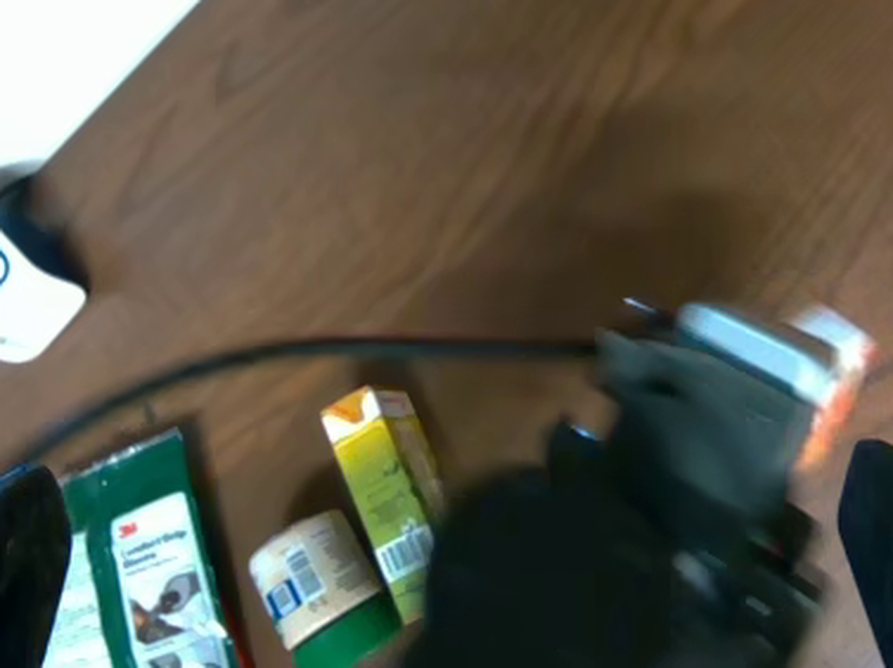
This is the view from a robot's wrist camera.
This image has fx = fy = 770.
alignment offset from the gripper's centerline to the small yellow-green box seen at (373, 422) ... left 4.0 cm, then down 22.2 cm
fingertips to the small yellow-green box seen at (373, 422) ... 37.8 cm
